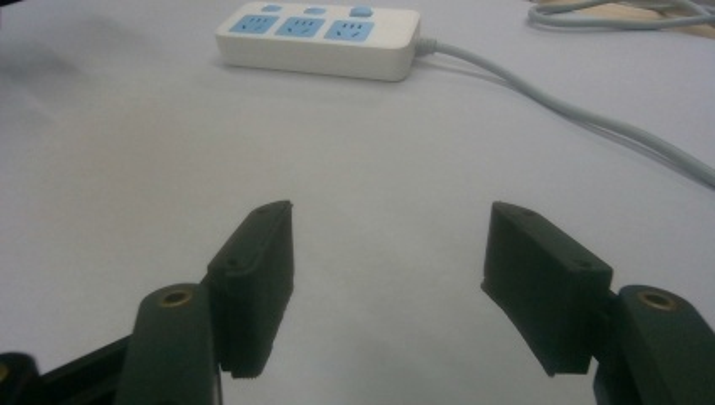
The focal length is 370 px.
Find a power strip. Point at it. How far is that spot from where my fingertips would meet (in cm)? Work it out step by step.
Where the fingertips would meet: at (385, 223), depth ≈ 11.2 cm
Power strip: at (319, 39), depth ≈ 28.5 cm
Ahead = object depth − fingertip depth = 28.5 − 11.2 = 17.3 cm
Right of the fingertips ≈ -3.8 cm
Down from the fingertips ≈ -13.3 cm
Distance = √(ahead² + right² + down²) = √(17.3² + (-3.8)² + (-13.3)²) = 22.1 cm
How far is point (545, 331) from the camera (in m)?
0.075
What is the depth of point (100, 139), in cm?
26.6
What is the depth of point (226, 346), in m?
0.070
